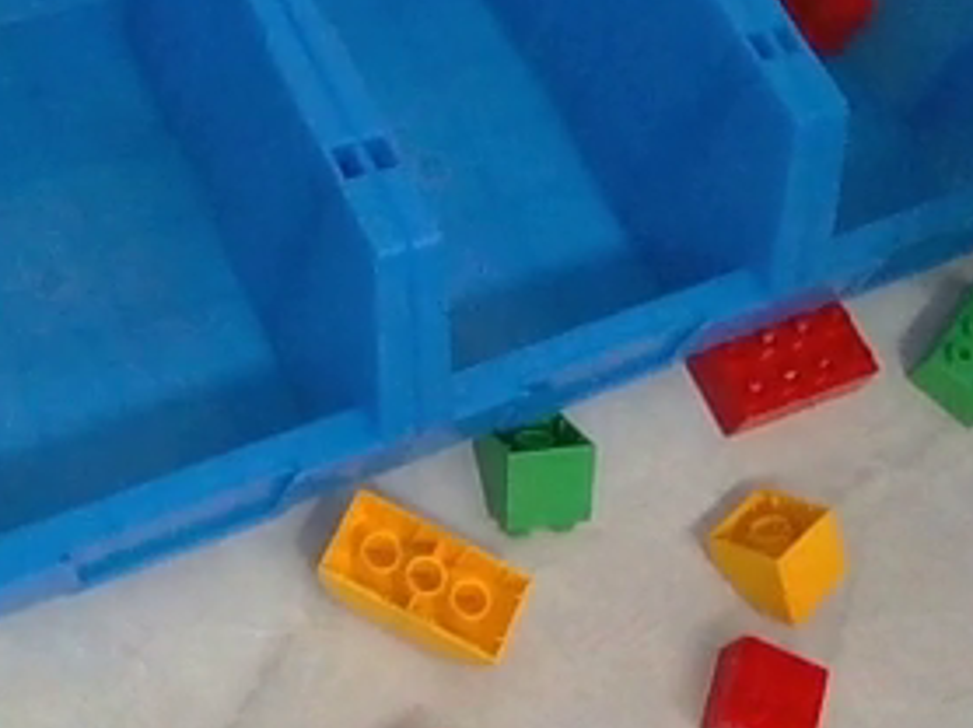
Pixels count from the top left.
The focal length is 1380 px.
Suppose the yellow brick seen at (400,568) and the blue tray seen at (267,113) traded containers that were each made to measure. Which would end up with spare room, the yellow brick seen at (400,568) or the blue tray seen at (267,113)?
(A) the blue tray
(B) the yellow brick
B
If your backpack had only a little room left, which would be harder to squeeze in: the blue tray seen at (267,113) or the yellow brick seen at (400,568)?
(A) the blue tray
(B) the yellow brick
A
